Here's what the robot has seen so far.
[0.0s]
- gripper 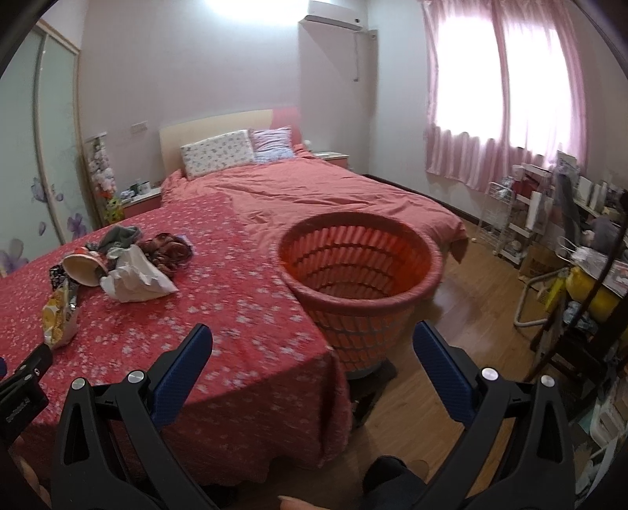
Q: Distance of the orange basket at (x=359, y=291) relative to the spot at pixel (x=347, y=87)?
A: 2.90 m
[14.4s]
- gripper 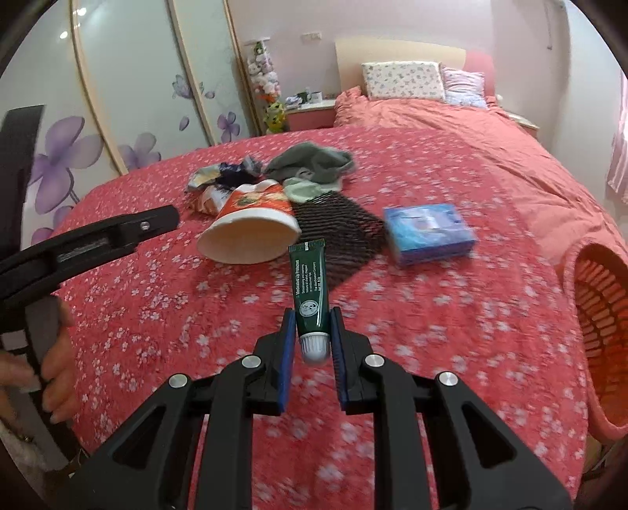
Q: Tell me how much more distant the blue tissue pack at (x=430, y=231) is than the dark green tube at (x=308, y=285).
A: 0.06 m
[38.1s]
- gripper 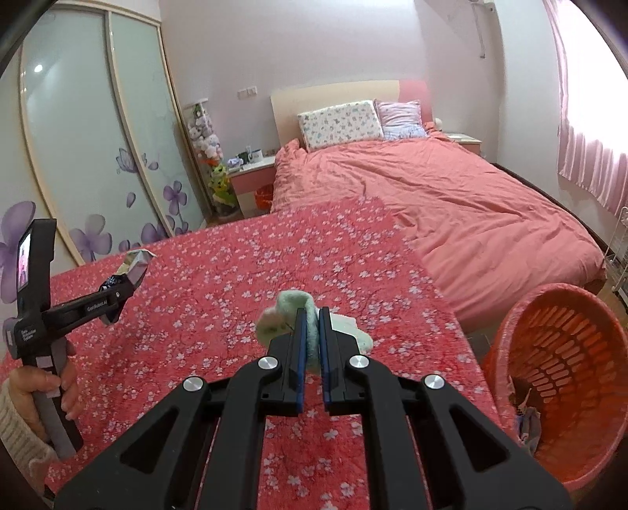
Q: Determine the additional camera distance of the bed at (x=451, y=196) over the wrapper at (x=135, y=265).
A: 0.68 m
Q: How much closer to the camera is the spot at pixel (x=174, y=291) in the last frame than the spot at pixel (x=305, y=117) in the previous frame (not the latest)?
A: 1.39 m
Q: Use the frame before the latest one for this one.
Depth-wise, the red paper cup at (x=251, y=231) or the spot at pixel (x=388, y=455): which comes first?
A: The spot at pixel (x=388, y=455)
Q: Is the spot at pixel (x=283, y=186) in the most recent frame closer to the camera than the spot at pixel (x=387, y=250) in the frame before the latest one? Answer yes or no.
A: No
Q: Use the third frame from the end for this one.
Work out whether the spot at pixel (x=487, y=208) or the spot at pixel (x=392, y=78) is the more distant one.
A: The spot at pixel (x=392, y=78)
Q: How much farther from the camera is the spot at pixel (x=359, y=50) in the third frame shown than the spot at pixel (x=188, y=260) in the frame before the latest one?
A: 1.32 m
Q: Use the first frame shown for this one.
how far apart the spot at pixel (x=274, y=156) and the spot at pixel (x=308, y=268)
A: 1.94 m
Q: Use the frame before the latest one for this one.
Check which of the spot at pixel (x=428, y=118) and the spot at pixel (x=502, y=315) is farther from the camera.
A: The spot at pixel (x=428, y=118)
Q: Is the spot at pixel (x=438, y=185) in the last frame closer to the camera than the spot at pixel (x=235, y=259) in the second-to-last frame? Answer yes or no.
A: No
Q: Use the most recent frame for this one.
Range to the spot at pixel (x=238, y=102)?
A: 1.73 m
